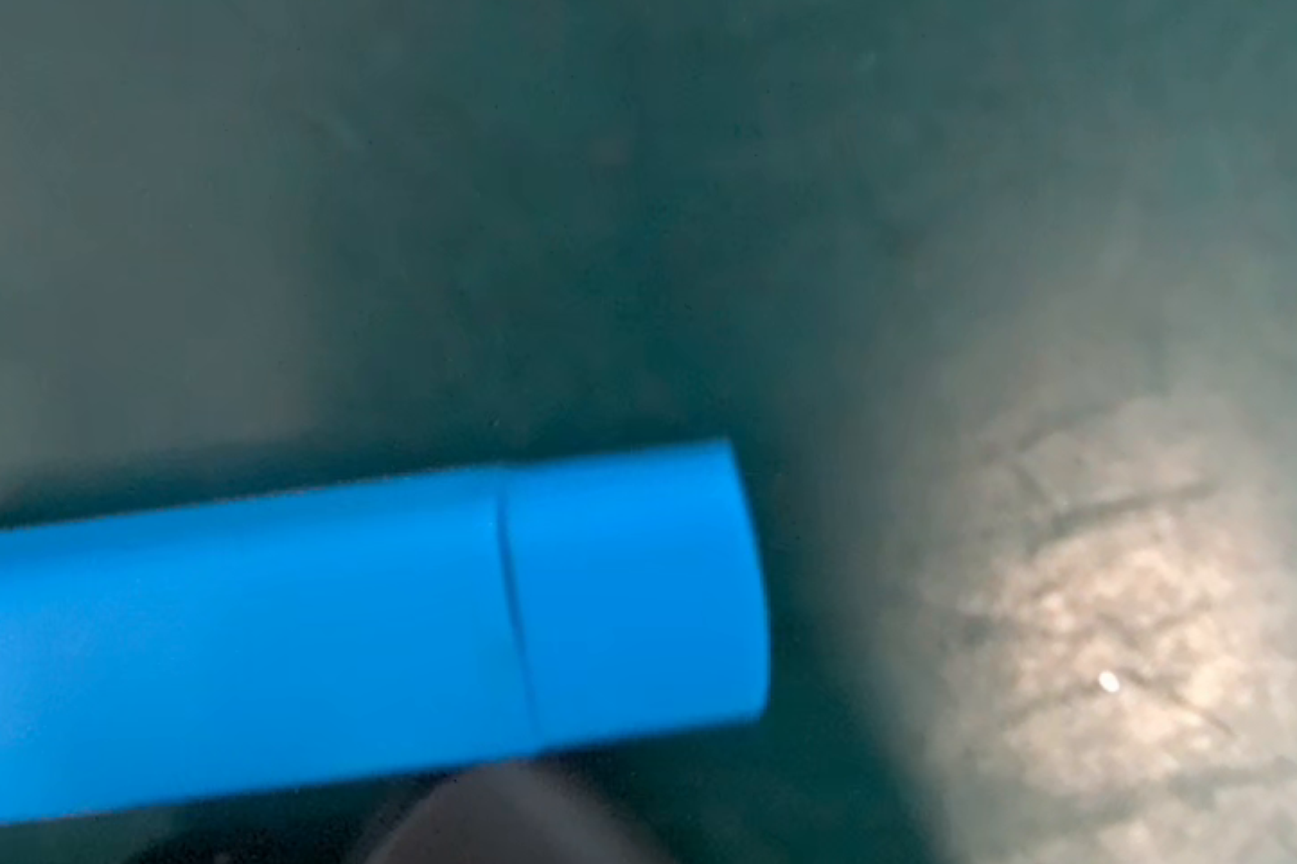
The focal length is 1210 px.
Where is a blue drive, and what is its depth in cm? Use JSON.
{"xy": [466, 615], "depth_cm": 7.2}
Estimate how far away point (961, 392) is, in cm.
7.6
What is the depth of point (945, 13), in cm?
6.8
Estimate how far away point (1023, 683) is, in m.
0.084
